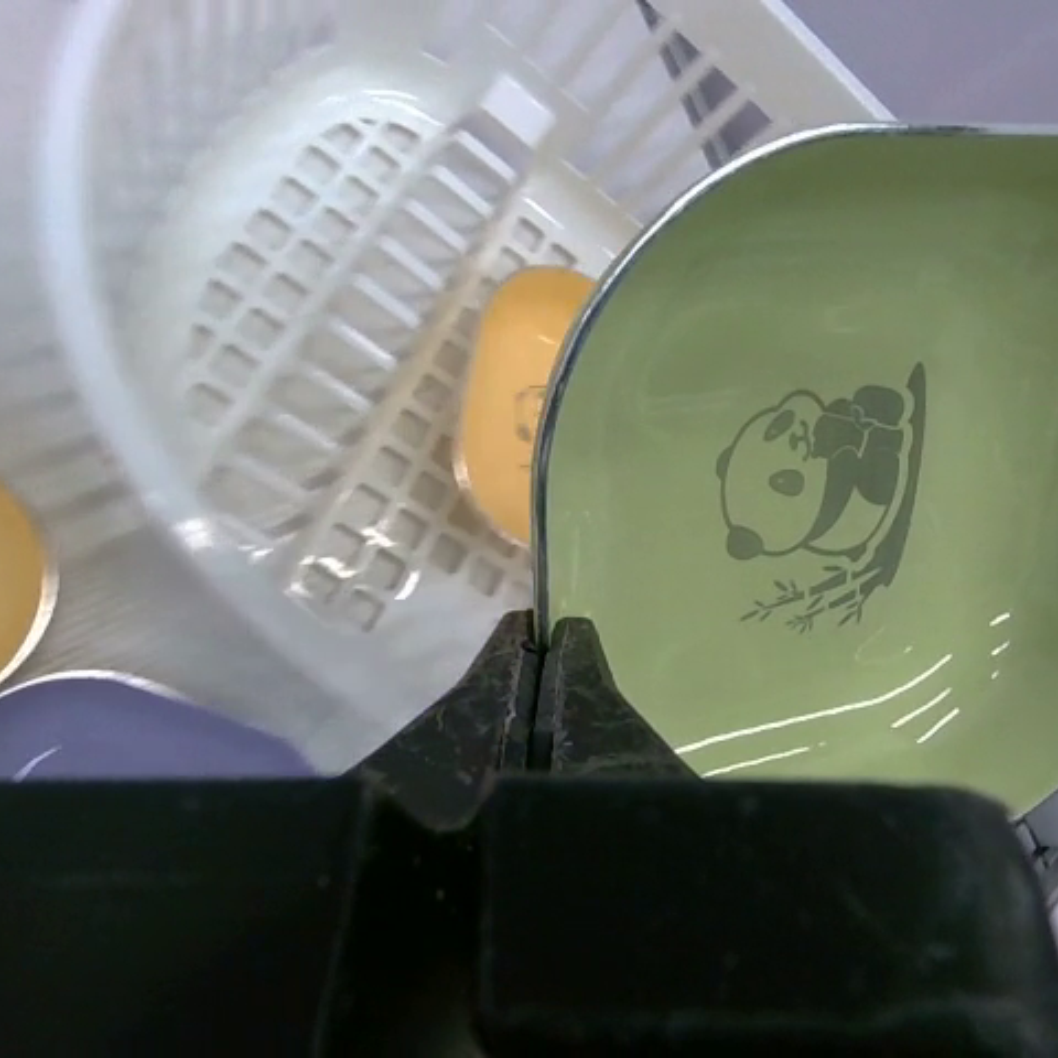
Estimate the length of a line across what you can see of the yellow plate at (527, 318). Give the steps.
True size: about 11.6 cm
Edge pixels: (483, 515), (545, 267)
Size in pixels = sqrt((545 - 483)^2 + (515 - 267)^2) = 256 px
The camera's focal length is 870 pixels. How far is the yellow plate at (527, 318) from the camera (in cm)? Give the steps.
Depth = focal length * true size / size in pixels = 870 * 11.6 / 256 = 39.4 cm
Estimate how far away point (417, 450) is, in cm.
39.7
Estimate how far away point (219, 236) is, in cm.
37.7
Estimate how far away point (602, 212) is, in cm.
44.8
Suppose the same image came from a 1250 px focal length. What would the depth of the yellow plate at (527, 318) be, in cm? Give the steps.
Depth = focal length * true size / size in pixels = 1250 * 11.6 / 256 = 56.6 cm
